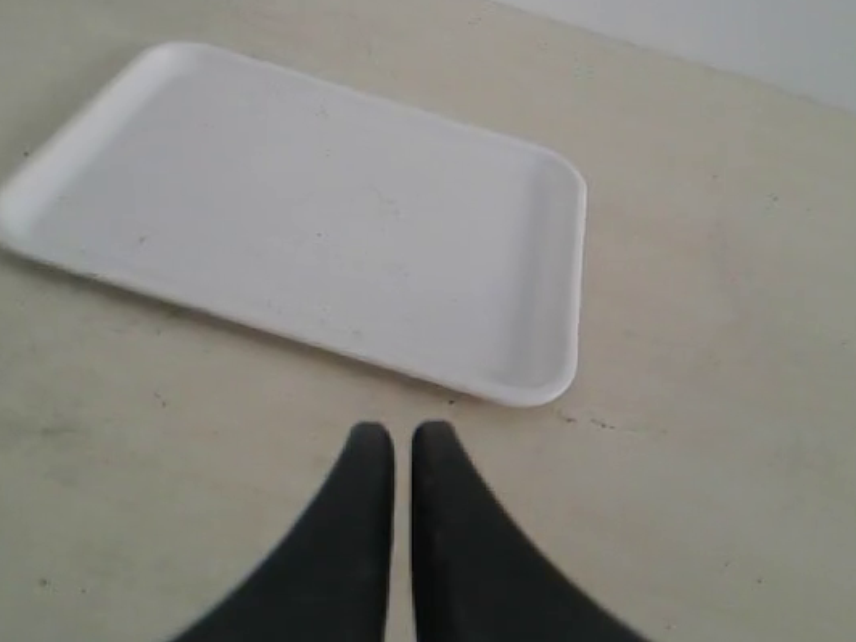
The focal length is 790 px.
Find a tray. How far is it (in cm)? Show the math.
Pixel: (258, 193)
Endpoints: (59, 133), (579, 293)
Apparent span = sqrt((579 - 59)^2 + (293 - 133)^2) = 544 px
Real span: about 26.6 cm
Depth = focal length * real span / apparent span = 790 * 26.6 / 544 = 38.6 cm
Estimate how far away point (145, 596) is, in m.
0.245
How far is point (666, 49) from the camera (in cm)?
62.1
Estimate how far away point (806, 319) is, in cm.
41.7
